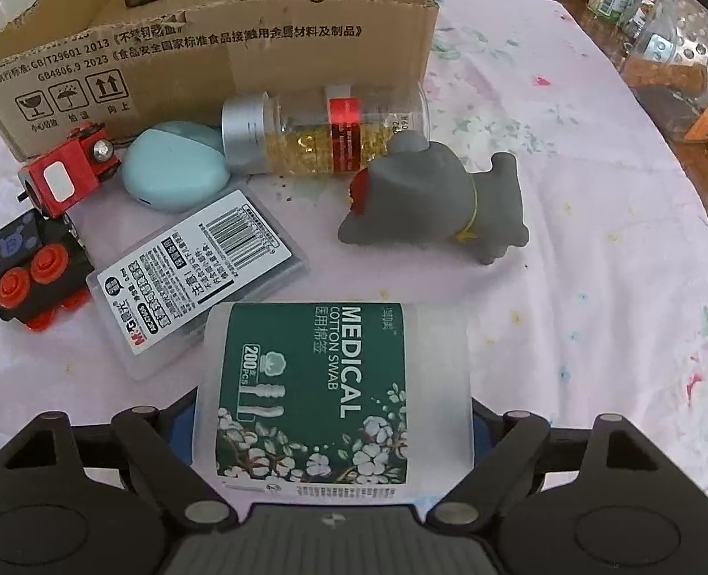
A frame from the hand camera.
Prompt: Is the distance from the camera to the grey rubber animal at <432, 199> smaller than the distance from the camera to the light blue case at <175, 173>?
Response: yes

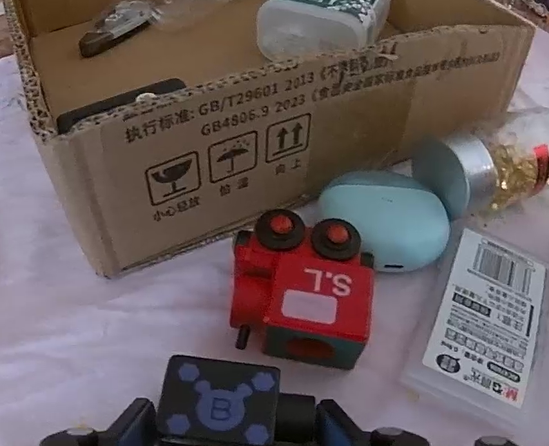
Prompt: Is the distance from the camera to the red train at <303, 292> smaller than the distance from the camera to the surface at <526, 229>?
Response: yes

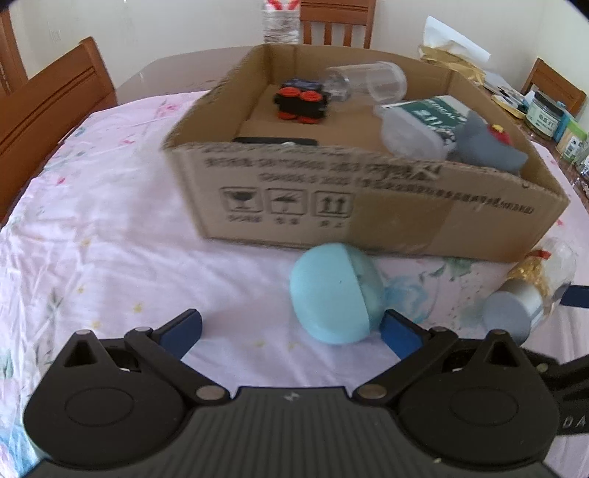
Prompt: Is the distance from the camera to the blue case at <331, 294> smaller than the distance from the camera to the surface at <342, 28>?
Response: yes

